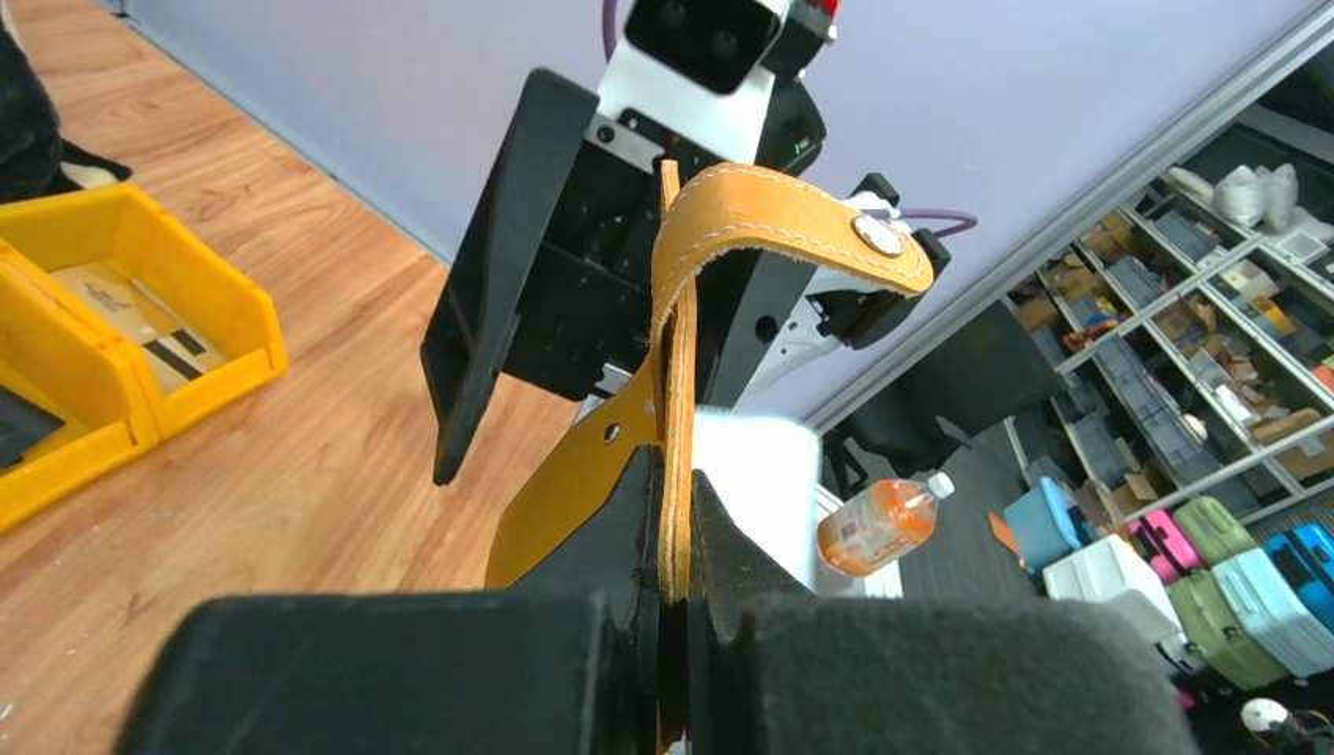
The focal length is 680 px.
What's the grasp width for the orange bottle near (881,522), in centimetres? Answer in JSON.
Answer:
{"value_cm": 9.9}
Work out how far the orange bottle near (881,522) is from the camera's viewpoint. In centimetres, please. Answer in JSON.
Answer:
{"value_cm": 91.2}
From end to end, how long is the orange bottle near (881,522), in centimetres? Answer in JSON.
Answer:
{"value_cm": 20.4}
